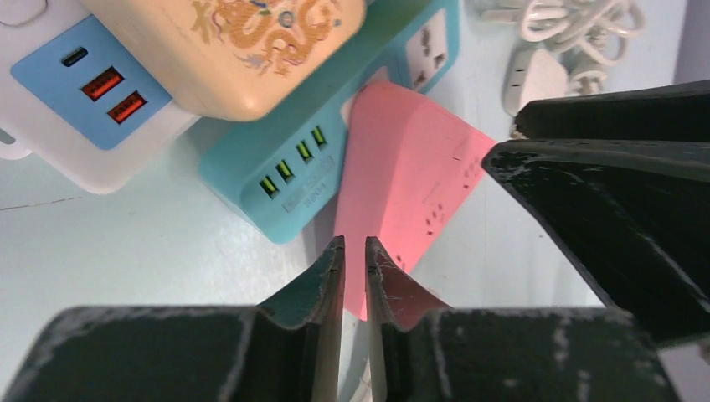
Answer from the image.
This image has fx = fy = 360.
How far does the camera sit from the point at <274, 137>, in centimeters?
I'd say 15 centimeters.
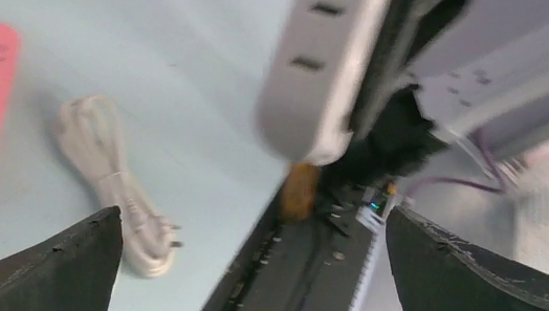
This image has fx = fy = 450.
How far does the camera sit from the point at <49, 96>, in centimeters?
I'd say 42 centimeters.
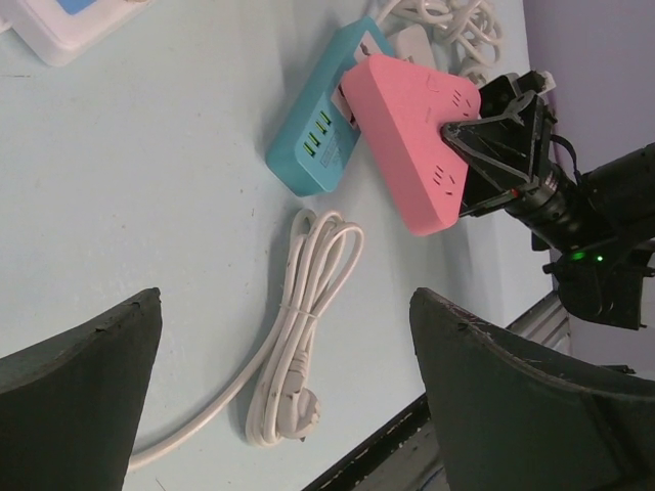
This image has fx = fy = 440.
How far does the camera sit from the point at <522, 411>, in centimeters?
I'd say 8 centimeters.
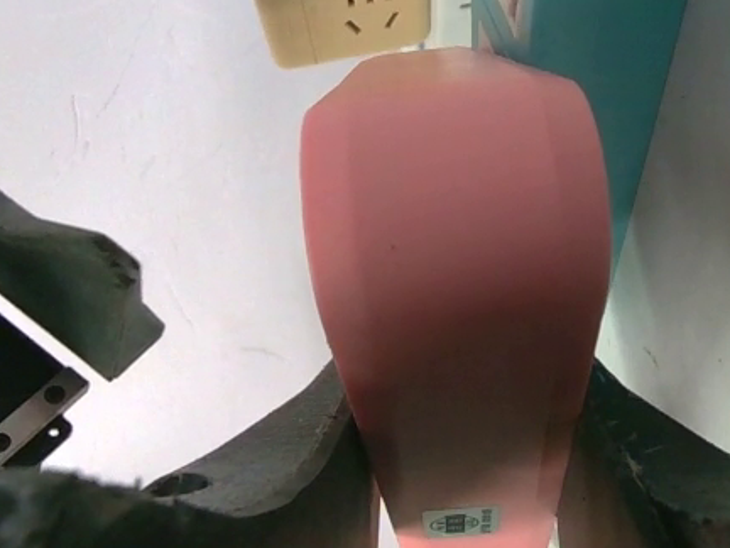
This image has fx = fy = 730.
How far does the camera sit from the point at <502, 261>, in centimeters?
I'd say 8 centimeters.
